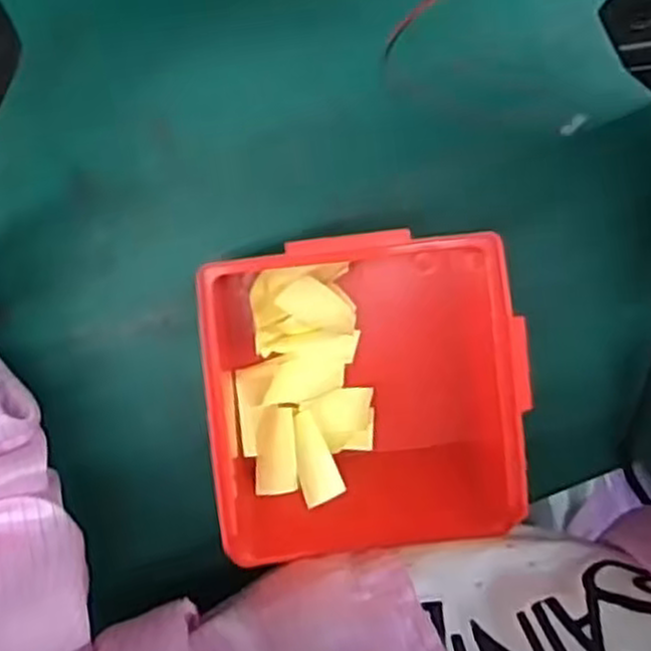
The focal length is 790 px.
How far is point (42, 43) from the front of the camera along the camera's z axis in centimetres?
34.3

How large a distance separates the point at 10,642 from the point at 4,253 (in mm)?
171

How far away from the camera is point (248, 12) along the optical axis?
0.350 metres

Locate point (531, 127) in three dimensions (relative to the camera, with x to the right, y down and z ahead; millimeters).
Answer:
(94, -91, 361)

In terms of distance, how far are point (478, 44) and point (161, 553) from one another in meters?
0.280

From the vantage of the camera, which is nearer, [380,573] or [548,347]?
[380,573]

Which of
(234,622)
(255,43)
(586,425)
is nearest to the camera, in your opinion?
(234,622)

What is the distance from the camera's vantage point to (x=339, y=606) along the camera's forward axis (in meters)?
0.298

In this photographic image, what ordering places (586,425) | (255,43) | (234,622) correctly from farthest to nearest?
(586,425)
(255,43)
(234,622)

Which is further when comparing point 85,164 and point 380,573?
point 85,164

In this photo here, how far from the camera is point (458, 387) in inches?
14.64

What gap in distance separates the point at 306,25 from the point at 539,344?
0.187m

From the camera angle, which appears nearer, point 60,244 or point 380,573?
point 380,573

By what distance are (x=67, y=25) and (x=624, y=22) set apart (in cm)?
23.9

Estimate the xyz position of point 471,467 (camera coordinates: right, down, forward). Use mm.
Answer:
(66, 64, 366)

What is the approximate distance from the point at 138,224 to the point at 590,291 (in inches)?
8.48

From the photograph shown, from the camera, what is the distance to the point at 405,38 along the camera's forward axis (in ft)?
1.168

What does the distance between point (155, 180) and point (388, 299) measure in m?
0.124

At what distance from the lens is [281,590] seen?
31.8 centimetres

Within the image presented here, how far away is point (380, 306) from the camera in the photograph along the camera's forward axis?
37.9 cm

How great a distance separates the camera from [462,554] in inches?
13.16

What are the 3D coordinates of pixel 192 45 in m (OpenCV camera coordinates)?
(-0.061, -0.128, 0.353)

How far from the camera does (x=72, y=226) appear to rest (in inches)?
14.24
